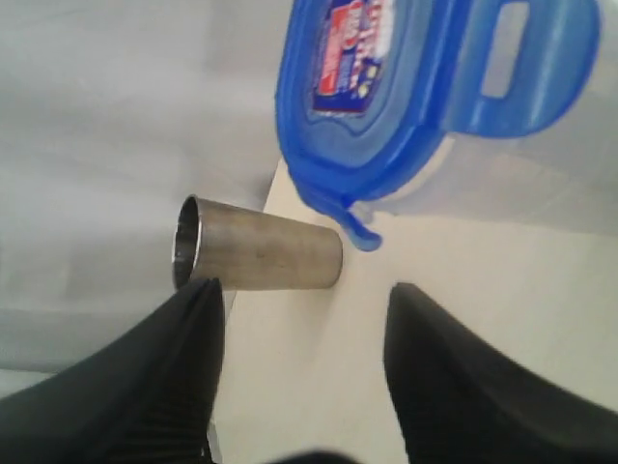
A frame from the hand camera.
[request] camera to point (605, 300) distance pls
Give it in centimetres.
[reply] About 23.4 centimetres.
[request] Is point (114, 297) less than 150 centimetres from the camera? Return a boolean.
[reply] True
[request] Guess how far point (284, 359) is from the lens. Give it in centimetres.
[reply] Close to 55.2 centimetres.
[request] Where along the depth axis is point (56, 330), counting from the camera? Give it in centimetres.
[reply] About 63.4 centimetres from the camera.
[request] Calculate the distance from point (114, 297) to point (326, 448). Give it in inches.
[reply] It comes to 14.0 inches.
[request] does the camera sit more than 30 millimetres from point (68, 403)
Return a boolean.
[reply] True
